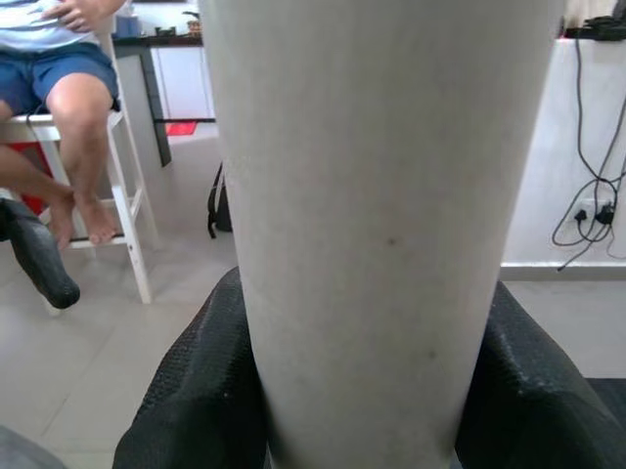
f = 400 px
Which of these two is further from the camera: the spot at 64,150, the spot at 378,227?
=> The spot at 64,150
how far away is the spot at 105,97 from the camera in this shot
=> 109.1 cm
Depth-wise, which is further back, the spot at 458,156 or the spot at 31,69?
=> The spot at 31,69
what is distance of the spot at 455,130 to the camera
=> 4.8 cm
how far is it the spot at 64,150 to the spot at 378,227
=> 123.6 cm
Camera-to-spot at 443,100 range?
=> 4.6 cm
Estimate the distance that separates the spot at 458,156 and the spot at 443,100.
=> 0.7 cm
